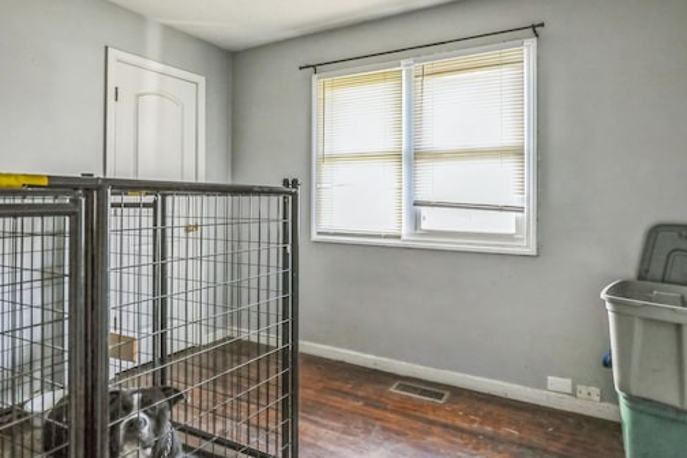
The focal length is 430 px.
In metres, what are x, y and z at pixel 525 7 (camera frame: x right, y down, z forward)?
(1.11, -1.35, 2.48)

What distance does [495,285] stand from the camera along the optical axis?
2650mm

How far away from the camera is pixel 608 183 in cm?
228

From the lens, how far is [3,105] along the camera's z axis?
2507 mm

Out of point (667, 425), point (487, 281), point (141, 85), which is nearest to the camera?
point (667, 425)

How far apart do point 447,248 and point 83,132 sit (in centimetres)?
245

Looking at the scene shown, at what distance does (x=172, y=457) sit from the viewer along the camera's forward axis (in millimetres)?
1601

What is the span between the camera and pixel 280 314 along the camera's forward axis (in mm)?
1810

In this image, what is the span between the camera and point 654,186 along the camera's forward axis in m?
2.16

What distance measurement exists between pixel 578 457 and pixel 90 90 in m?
3.47

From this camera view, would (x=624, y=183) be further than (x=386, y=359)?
No

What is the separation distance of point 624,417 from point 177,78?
11.8ft

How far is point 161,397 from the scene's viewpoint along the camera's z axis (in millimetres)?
1515

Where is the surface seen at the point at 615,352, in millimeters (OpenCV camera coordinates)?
(1177, 532, 1803)

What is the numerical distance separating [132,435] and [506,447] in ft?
5.38

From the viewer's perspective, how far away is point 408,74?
2.90 meters

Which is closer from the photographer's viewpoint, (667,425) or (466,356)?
(667,425)

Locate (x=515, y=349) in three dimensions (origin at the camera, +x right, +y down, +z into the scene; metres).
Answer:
(1.06, 0.73, 2.59)

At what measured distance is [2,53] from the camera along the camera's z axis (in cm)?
249

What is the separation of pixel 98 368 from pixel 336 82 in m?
2.61

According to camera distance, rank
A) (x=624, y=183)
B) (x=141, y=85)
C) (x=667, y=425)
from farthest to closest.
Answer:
(x=141, y=85) > (x=624, y=183) > (x=667, y=425)

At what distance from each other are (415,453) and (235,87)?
125 inches
